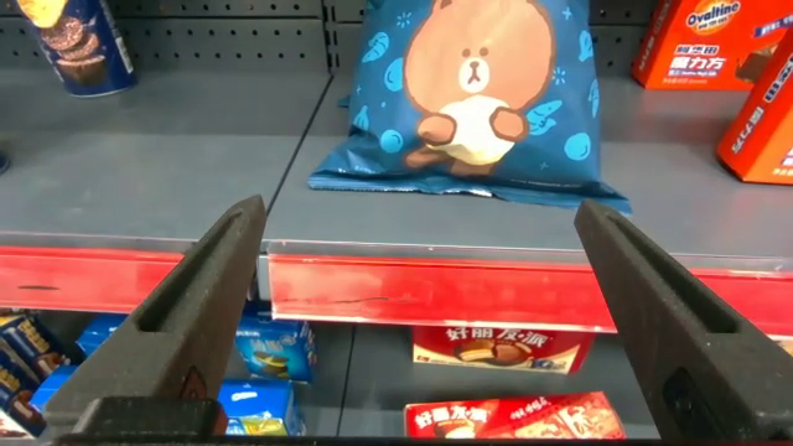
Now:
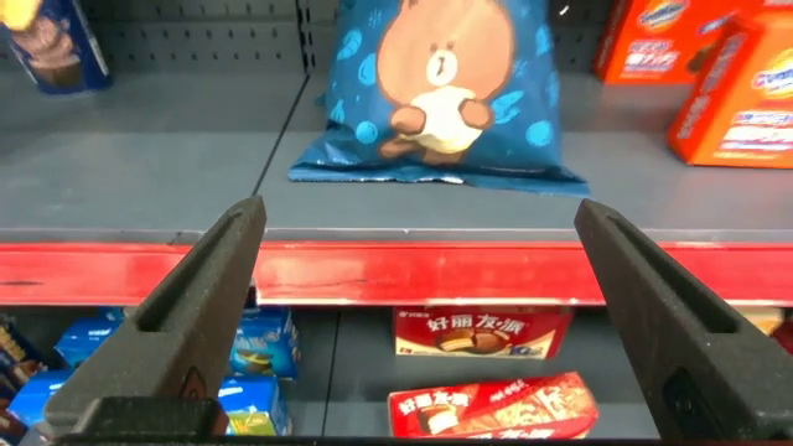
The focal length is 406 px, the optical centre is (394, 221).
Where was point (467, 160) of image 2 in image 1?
[498, 172]
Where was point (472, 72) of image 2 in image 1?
[507, 80]
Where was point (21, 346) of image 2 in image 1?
[45, 338]
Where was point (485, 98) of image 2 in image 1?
[520, 108]
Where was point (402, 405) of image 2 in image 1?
[418, 418]
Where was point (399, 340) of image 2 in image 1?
[417, 347]
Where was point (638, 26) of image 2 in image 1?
[686, 28]
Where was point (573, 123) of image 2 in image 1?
[611, 132]
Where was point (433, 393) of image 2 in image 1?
[450, 407]
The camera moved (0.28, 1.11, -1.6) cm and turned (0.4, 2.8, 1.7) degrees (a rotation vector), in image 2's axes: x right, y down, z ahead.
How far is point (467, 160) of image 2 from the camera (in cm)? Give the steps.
In image 1: (498, 172)
Lens distortion: small
With the camera's turn undone = (498, 172) rotated by (-0.4, -2.8, -1.7) degrees = (476, 173)
Shift in y = 173 − 160 = 13 px
Pixels from centre = 173 − 221 = -48 px
Depth = (focal length × move down − pixels from centre × move ahead) ÷ shift = (406 × 1.11 − (-48) × (-1.6)) ÷ 13 = (450.66 − 76.8) ÷ 13 = 373.86 ÷ 13 = 28.8 cm
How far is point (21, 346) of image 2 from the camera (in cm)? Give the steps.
In image 1: (45, 338)
Lens distortion: small
With the camera's turn undone = (45, 338) rotated by (-0.4, -2.8, -1.7) degrees = (12, 358)
Shift in y = 358 − 346 = 12 px
Pixels from centre = 358 − 221 = 137 px
Depth = (focal length × move down − pixels from centre × move ahead) ÷ shift = (406 × 1.11 − 137 × (-1.6)) ÷ 12 = (450.66 − (-219.2)) ÷ 12 = 669.86 ÷ 12 = 55.8 cm
